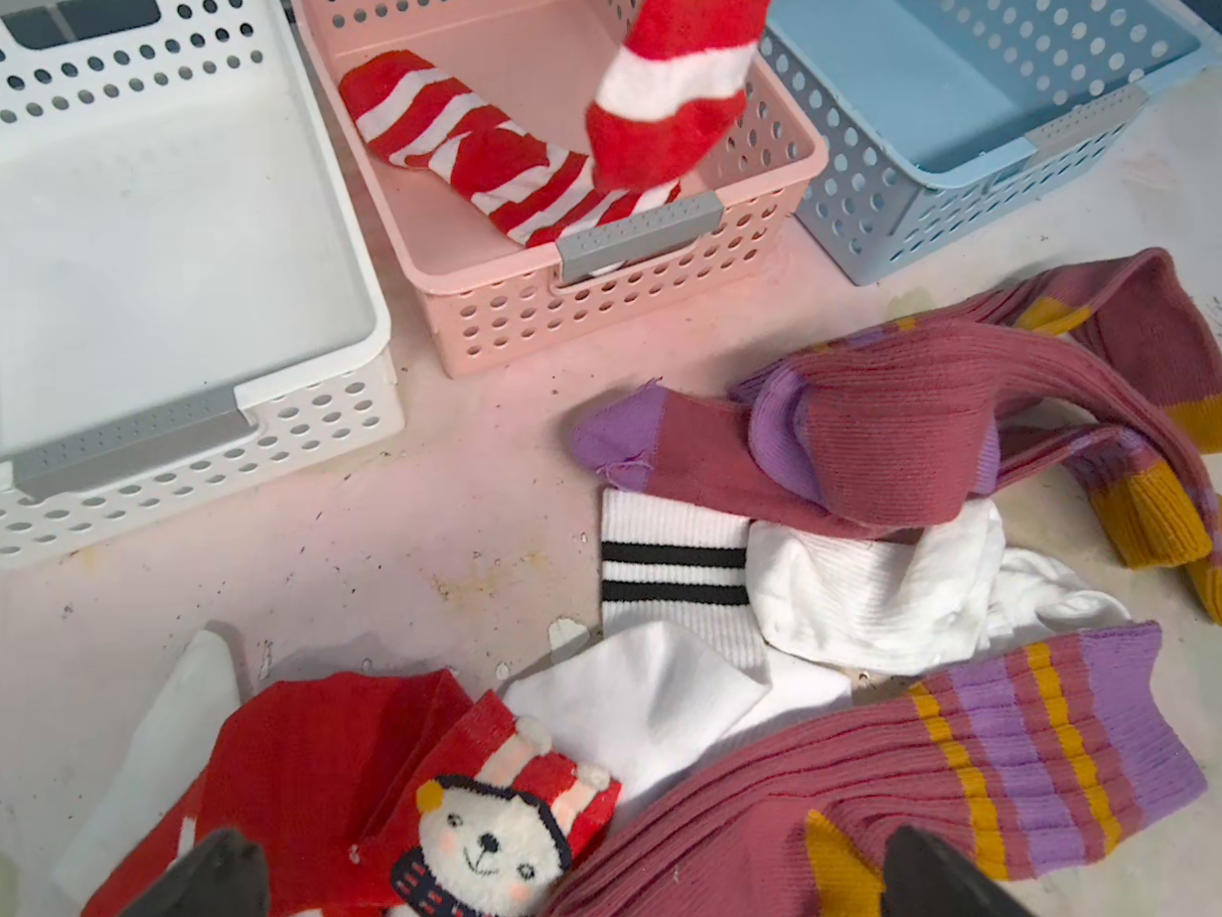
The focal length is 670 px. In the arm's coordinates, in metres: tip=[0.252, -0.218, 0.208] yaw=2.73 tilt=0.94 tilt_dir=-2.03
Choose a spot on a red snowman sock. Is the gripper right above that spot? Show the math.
Red snowman sock: pixel (481, 840)
Going straight down, the gripper lands at: (547, 827)
Gap right in the image ≈ -0.023 m
Gap up in the image ≈ -0.004 m
Image right, in the arm's axes = (cos(yaw), sin(yaw)) = (cos(2.73), sin(2.73)) = (-0.916, 0.400)
Image up, in the arm's axes = (-sin(yaw), cos(yaw)) = (-0.400, -0.916)
Move = gap right × image right + gap up × image up = -0.023 × (-0.916, 0.400) + (-0.004) × (-0.400, -0.916) = (0.023, -0.006) m
Goal = tip + move = (0.252, -0.218) + (0.023, -0.006) = (0.275, -0.224) m
Distance to move = √(0.023² + (-0.006)²) = 0.024 m
Lined up (within 0.02 m)? 0.024 ≥ 0.02, so no
